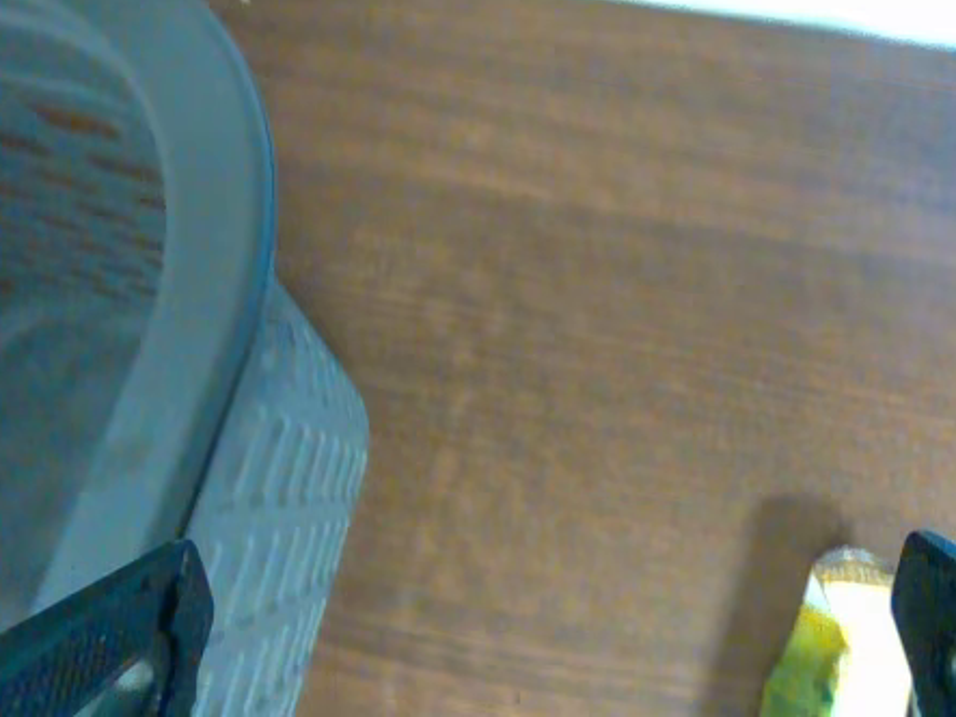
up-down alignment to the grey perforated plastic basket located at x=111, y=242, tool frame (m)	down by 0.029
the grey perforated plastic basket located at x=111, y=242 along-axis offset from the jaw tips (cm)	22.2
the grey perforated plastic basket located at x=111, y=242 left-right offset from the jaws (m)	left by 0.198
